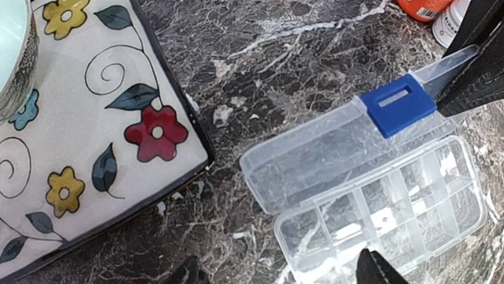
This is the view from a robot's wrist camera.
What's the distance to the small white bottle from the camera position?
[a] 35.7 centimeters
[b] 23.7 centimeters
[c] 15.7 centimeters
[b] 23.7 centimeters
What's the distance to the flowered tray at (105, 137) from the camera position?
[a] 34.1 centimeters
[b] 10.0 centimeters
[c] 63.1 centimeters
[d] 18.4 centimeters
[d] 18.4 centimeters
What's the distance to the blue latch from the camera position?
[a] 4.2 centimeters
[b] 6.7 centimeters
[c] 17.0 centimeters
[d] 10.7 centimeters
[d] 10.7 centimeters
